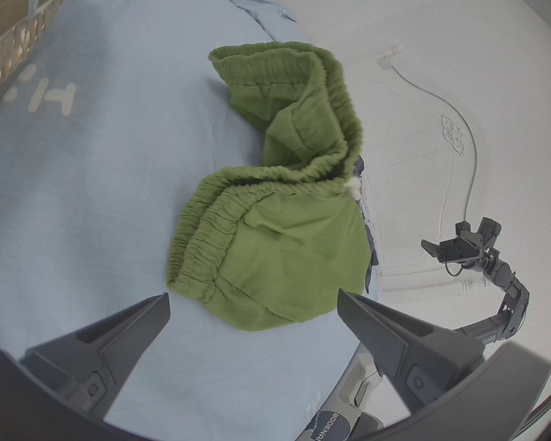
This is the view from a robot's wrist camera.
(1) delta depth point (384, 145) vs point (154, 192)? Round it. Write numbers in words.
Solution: Seventy-seven centimetres.
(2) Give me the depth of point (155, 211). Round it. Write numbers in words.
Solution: Ten centimetres.
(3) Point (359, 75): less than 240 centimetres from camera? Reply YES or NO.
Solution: YES.
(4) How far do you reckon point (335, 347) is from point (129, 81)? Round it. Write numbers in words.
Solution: Forty-seven centimetres.
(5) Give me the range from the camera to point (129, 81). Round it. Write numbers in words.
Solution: Nine centimetres.
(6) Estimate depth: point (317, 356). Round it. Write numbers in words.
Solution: Twenty-five centimetres.
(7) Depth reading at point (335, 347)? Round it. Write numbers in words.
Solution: Thirty-one centimetres.
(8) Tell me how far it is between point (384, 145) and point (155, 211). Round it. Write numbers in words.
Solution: One hundred nine centimetres.
